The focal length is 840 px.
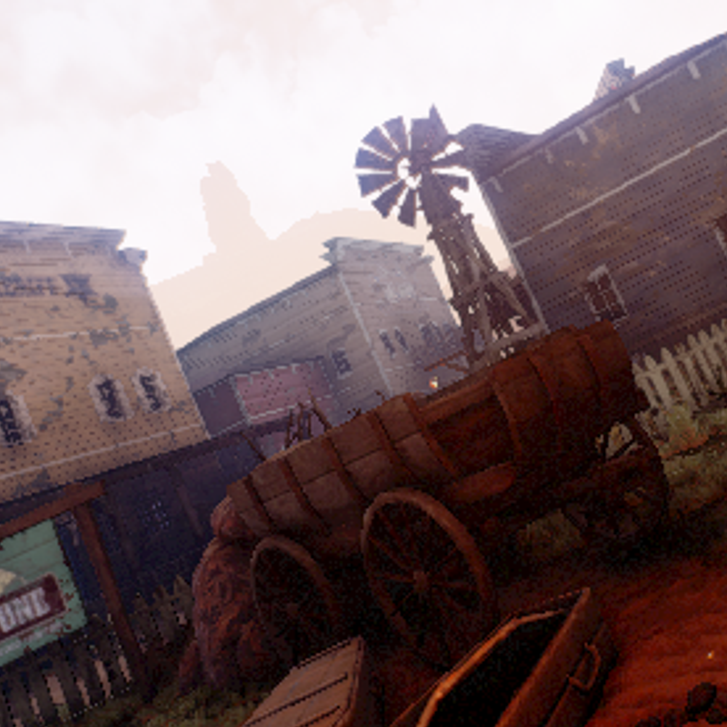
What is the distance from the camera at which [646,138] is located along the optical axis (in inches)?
823

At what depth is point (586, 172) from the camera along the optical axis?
22.1 meters

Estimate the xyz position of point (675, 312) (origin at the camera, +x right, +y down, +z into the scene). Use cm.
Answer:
(833, -138, 2129)

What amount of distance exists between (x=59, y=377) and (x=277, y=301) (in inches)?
795

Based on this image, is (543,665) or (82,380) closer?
(543,665)

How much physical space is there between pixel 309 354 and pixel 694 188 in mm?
29908

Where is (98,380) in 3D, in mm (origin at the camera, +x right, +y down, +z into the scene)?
(-8382, 349, 30213)

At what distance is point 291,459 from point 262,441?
111ft

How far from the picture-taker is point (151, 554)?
95.8 ft

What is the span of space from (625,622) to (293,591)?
2.87 meters

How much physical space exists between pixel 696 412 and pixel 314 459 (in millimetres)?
6142

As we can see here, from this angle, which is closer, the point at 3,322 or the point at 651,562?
the point at 651,562

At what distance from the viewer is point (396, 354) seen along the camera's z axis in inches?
1900

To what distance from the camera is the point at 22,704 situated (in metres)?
10.7

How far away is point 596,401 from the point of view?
512cm

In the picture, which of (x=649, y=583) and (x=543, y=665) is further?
(x=649, y=583)

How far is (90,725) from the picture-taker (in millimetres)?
9282

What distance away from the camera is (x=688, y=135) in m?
20.3

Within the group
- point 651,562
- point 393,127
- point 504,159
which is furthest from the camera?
point 504,159

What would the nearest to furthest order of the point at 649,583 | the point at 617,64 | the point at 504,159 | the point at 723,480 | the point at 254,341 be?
the point at 649,583 → the point at 723,480 → the point at 504,159 → the point at 617,64 → the point at 254,341

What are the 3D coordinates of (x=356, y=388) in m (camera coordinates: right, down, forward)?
(-0.01, 1.14, 46.83)

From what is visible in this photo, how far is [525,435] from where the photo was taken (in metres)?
4.75

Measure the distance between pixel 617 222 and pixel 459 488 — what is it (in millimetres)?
18458
